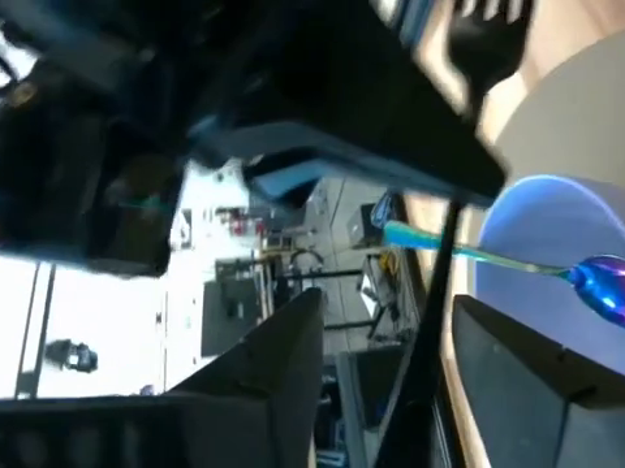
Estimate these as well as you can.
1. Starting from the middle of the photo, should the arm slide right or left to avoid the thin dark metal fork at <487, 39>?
Left.
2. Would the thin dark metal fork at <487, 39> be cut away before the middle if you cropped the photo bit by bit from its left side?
No.
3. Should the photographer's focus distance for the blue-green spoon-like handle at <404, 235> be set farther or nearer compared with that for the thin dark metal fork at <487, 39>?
Farther.
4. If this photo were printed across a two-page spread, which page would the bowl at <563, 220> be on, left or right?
Right.
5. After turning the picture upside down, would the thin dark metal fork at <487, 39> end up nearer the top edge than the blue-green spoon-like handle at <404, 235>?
No.
